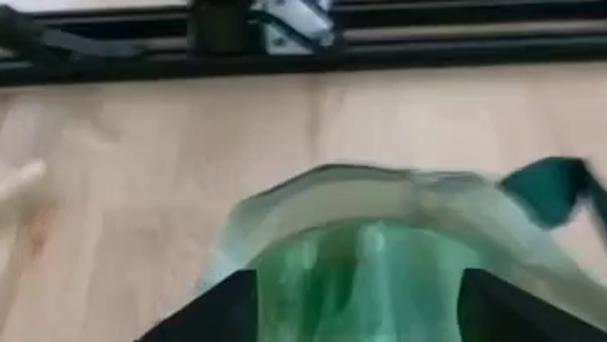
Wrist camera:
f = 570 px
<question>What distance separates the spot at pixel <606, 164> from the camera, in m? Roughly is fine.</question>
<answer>0.40 m</answer>
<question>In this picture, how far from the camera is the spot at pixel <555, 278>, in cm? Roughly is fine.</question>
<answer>18 cm</answer>
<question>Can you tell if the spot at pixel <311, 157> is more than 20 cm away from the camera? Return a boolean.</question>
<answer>true</answer>
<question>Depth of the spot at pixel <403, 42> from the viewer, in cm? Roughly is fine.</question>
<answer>46 cm</answer>
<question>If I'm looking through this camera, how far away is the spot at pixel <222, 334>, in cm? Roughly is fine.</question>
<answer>8 cm</answer>
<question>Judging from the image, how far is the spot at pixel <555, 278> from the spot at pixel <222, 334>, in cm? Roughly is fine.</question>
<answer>14 cm</answer>
